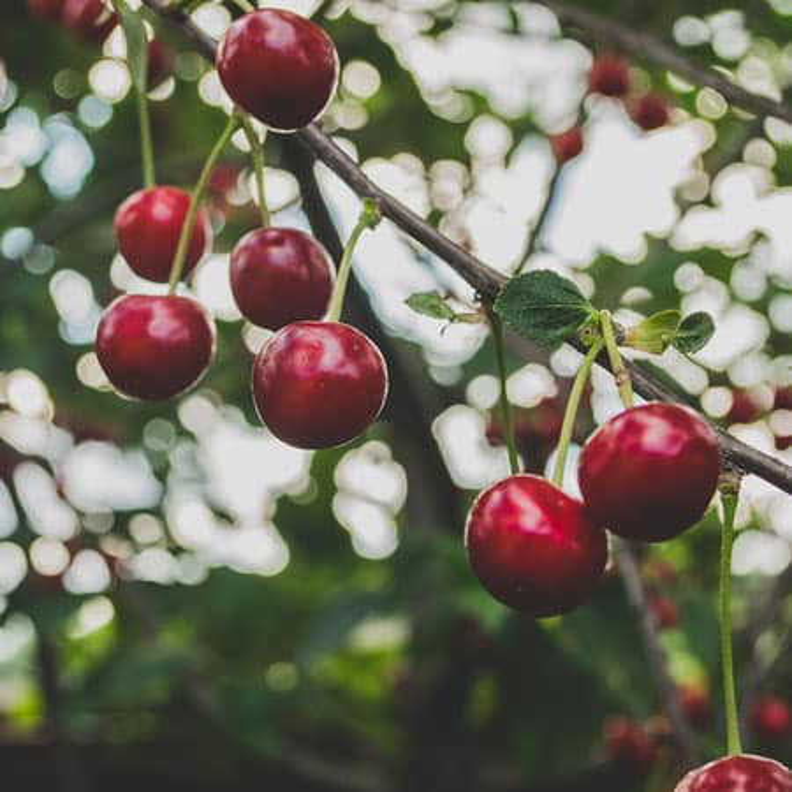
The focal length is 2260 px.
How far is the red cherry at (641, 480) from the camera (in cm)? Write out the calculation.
Edges: (578, 471), (721, 471)
Physical size ≈ 2.0 cm
Size in the image = 721 - 578 = 143 px
Distance from the camera = focal length × physical size / size in the image = 2260 × 2.0 / 143 = 31.6 cm
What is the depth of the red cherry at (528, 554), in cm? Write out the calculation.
Edges: (536, 475), (536, 617)
Physical size ≈ 2.1 cm
Size in the image = 617 - 475 = 142 px
Distance from the camera = focal length × physical size / size in the image = 2260 × 2.1 / 142 = 33.4 cm
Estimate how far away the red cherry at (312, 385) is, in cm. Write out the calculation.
Edges: (251, 385), (388, 385)
Physical size ≈ 2.1 cm
Size in the image = 388 - 251 = 137 px
Distance from the camera = focal length × physical size / size in the image = 2260 × 2.1 / 137 = 34.6 cm
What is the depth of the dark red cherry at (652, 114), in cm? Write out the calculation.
Edges: (629, 112), (670, 112)
Physical size ≈ 3.5 cm
Size in the image = 670 - 629 = 41 px
Distance from the camera = focal length × physical size / size in the image = 2260 × 3.5 / 41 = 192.9 cm
